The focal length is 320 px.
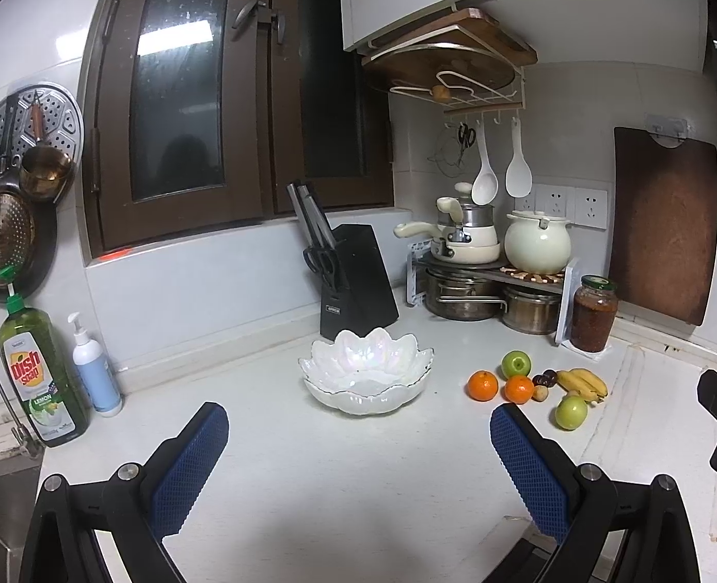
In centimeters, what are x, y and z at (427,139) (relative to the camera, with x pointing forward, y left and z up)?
(78.5, -18.6, 41.7)

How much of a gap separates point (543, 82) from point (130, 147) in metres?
0.919

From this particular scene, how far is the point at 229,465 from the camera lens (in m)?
0.322

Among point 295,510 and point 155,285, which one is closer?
point 295,510

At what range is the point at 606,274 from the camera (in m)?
0.572

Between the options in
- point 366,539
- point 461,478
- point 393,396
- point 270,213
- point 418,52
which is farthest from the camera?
point 270,213

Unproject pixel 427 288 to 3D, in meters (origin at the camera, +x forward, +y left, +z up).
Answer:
(0.786, -0.172, 0.009)

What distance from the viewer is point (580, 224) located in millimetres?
599

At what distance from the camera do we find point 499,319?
2.331 feet

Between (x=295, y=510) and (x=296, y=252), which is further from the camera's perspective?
(x=296, y=252)

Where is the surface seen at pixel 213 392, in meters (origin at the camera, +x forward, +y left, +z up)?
(0.478, 0.245, -0.168)

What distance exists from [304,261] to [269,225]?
0.109 meters

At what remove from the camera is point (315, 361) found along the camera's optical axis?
483 millimetres

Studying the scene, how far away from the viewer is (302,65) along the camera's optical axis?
0.611 meters

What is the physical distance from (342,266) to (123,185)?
453 millimetres

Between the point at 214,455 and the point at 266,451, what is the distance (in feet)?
1.013

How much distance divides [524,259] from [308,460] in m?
0.558

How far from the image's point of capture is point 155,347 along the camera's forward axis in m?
0.499

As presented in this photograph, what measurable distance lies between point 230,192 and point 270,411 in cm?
40.5

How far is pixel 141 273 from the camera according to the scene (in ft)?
1.519

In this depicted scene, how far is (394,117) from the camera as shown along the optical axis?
0.788 m

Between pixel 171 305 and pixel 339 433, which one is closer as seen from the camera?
pixel 339 433

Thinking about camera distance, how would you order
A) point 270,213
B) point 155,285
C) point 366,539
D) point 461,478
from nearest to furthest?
point 366,539
point 461,478
point 155,285
point 270,213
